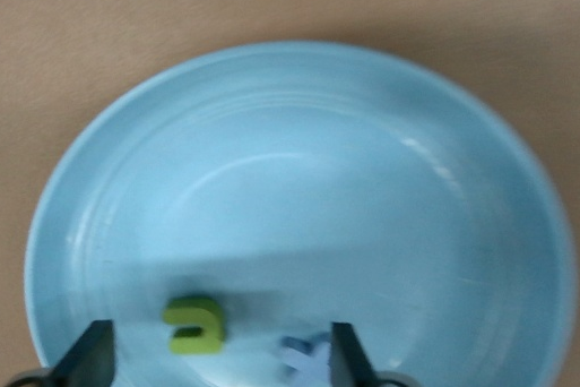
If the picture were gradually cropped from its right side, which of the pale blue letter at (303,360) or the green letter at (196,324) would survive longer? the green letter
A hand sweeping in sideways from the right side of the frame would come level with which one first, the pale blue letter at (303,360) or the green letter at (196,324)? the pale blue letter
